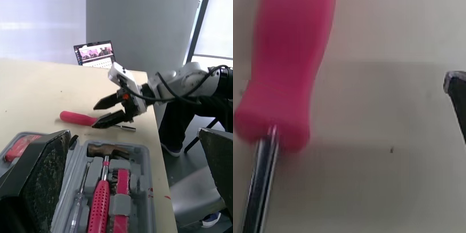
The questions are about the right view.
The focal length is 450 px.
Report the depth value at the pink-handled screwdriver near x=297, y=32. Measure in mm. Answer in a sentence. The depth is 101 mm.
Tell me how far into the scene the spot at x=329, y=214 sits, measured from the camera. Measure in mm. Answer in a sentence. The camera is 105 mm from the spot at x=329, y=214.
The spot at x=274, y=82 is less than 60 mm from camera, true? no
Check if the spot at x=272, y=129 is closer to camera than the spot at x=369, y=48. yes
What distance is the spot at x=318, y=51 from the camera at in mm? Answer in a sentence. It's about 102 mm away.
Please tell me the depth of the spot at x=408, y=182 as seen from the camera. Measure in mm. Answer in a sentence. That's 111 mm.
